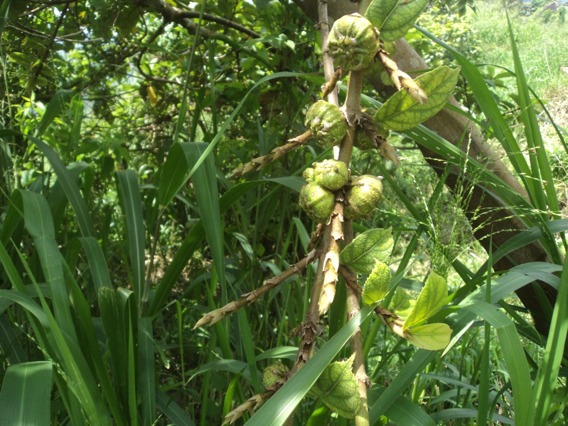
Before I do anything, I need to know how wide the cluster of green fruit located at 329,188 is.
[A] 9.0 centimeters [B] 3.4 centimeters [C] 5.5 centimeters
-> C
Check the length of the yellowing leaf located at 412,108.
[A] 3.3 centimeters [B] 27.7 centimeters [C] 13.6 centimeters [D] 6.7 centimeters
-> D
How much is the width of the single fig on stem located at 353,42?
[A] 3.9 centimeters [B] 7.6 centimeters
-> A
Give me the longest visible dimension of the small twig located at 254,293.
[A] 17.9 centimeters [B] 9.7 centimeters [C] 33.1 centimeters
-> B
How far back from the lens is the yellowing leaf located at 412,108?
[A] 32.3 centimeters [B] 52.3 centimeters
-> B
